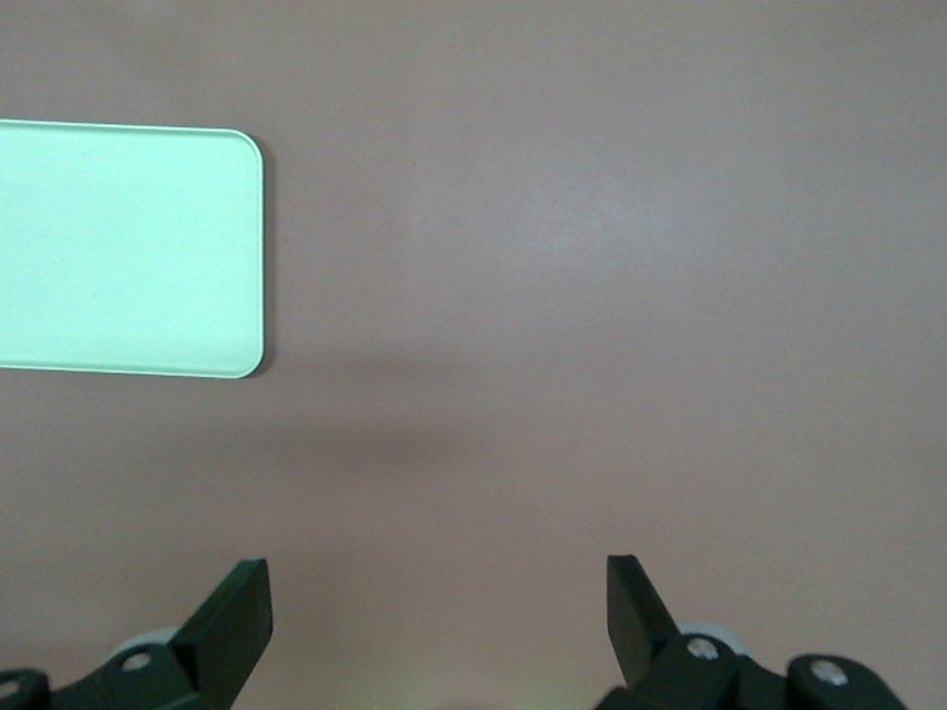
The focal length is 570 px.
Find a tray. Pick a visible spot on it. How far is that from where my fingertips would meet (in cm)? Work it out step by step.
Where the fingertips would meet: at (439, 565), depth ≈ 16.4 cm
Tray: at (133, 222), depth ≈ 62.0 cm
Forward = object depth - fingertip depth = 62.0 - 16.4 = 45.6 cm
Right of the fingertips ≈ -36.4 cm
Down from the fingertips ≈ -20.7 cm
Straight-line distance = sqrt(forward^2 + right^2 + down^2) = sqrt(45.6^2 + (-36.4)^2 + (-20.7)^2) = 61.9 cm
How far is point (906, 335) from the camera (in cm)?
61.7
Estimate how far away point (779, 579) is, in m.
0.658
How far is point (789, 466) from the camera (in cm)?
64.0
